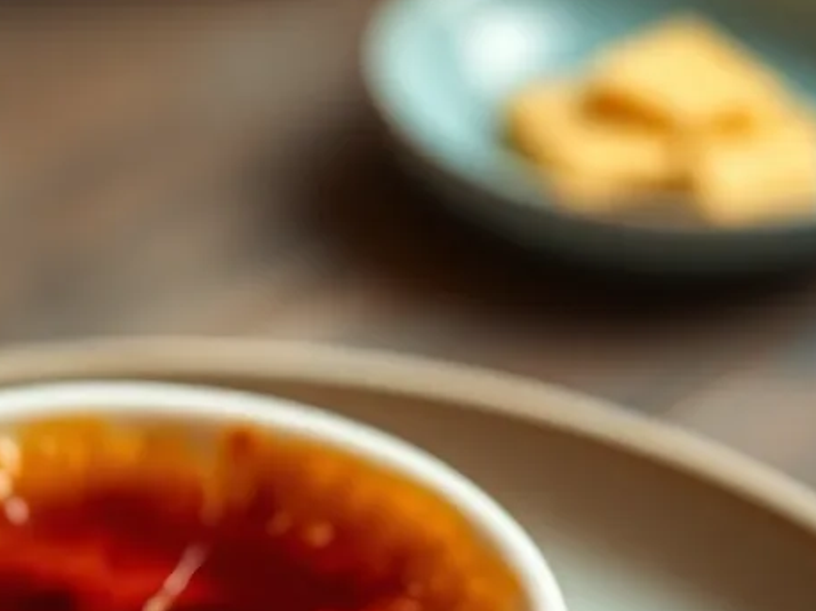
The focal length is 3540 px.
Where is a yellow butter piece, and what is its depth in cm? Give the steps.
Location: (685, 79)
Opposite edges: (591, 68), (792, 93)
Apparent size = √((792 - 591)² + (93 - 68)²) = 203 px
Real size ≈ 2.9 cm
Depth = focal length · real size / apparent size = 3540 · 2.9 / 203 = 50.6 cm
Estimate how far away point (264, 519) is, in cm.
37.6
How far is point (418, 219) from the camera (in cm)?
50.8
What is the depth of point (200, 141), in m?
0.527
